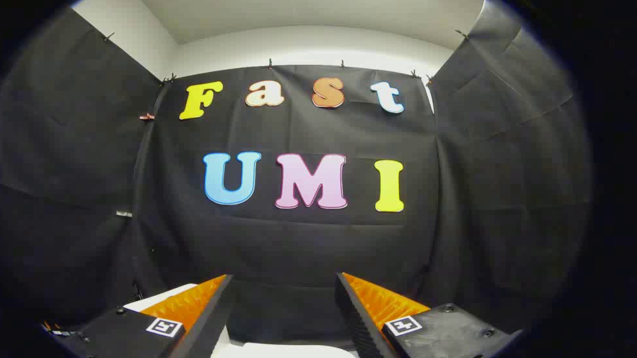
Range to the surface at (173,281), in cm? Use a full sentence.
The surface at (173,281) lies at roughly 88.9 centimetres from the camera.
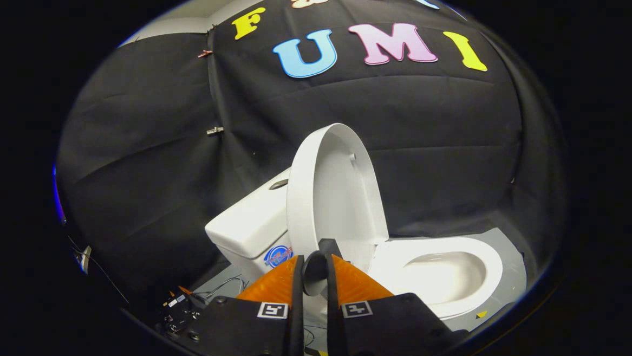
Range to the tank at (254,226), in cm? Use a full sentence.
The tank at (254,226) lies at roughly 21.6 centimetres from the camera.
